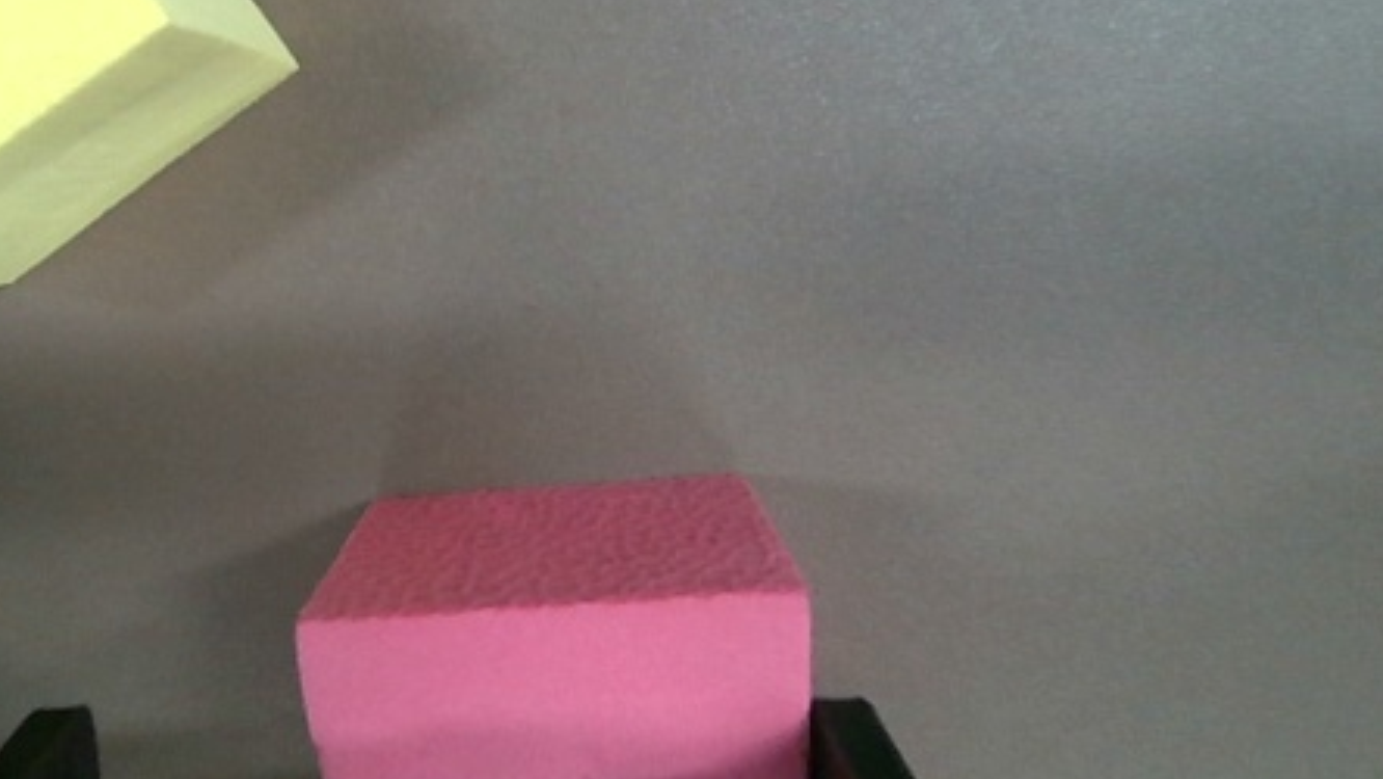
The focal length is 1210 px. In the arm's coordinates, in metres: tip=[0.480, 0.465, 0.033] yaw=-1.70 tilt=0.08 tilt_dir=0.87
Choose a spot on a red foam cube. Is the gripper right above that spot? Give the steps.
Red foam cube: at (559, 733)
Spot straight below the gripper: (454, 724)
Error right in the picture ≈ 0.015 m
Error up in the picture ≈ 0.010 m
Picture right, in the arm's axes = (cos(yaw), sin(yaw)) = (cos(-1.70), sin(-1.70)) = (-0.129, -0.992)
Picture up, in the arm's axes = (-sin(yaw), cos(yaw)) = (0.992, -0.129)
Move = error right × picture right + error up × picture up = 0.015 × (-0.129, -0.992) + 0.010 × (0.992, -0.129) = (0.008, -0.016) m
New position = tip + move = (0.480, 0.465) + (0.008, -0.016) = (0.488, 0.449) m
Distance to move = √(0.008² + (-0.016)²) = 0.018 m
Lined up (within 0.02 m)? 0.018 < 0.02, so yes
